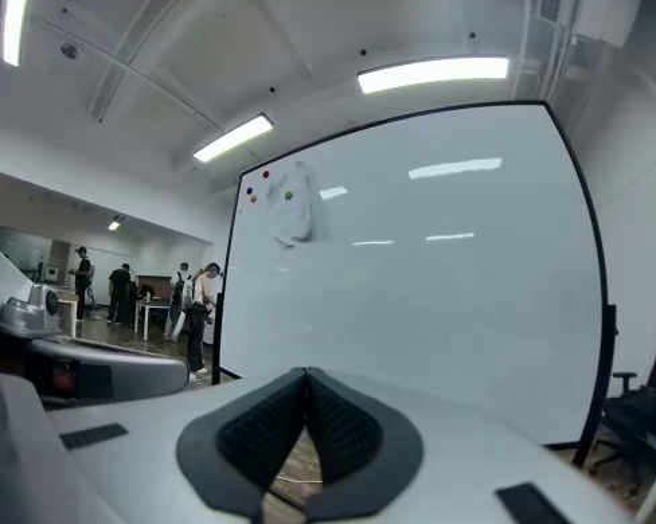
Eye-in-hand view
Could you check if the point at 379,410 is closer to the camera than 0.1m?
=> yes
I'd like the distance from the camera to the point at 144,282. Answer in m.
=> Depth: 3.615m.
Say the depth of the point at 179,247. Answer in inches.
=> The camera is 154.7in from the point at 179,247.
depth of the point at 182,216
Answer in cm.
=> Looks like 297.6cm.
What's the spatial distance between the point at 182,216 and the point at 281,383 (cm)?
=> roughly 391.6cm
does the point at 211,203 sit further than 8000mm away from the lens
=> no
